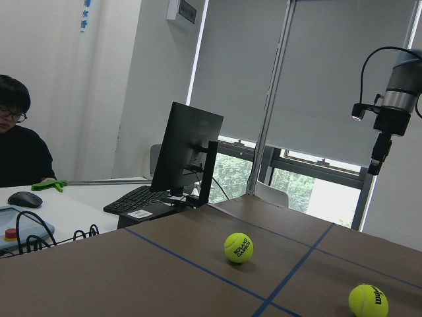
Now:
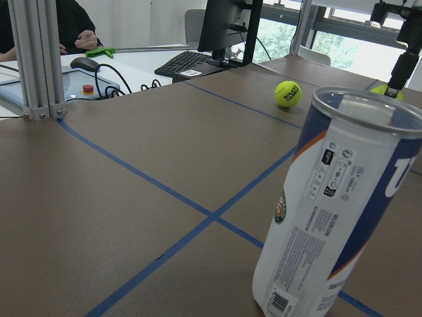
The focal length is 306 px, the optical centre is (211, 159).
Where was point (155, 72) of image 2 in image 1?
[104, 209]
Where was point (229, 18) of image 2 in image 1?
[184, 160]
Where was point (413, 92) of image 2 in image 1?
[370, 237]
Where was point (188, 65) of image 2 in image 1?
[141, 202]
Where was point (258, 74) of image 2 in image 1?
[212, 218]
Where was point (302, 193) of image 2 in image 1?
out of view
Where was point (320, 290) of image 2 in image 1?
out of view
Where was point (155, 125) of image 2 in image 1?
[67, 297]
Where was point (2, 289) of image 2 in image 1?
out of view
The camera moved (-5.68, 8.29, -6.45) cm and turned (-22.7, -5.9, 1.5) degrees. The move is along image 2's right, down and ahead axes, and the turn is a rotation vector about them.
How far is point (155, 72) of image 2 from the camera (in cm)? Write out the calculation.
In image 1: (104, 209)
Lens distortion: small
Corrected for the turn = (104, 209) rotated by (22.7, 5.9, -1.5) degrees = (137, 89)
Parallax in x = 137 - 155 = -18 px
Pixels from centre = 137 - 211 = -74 px
Depth = (focal length · move right - pixels from centre · move ahead) / parallax = (306 · (-5.68) - (-74) · (-6.45)) / (-18) = (-1738.08 - 477.3) / (-18) = -2215.38 / (-18) = 123.1 cm
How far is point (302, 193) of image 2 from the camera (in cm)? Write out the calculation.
In image 1: out of view, so can't triangulate
Depth by eye ≈ 21.6 cm
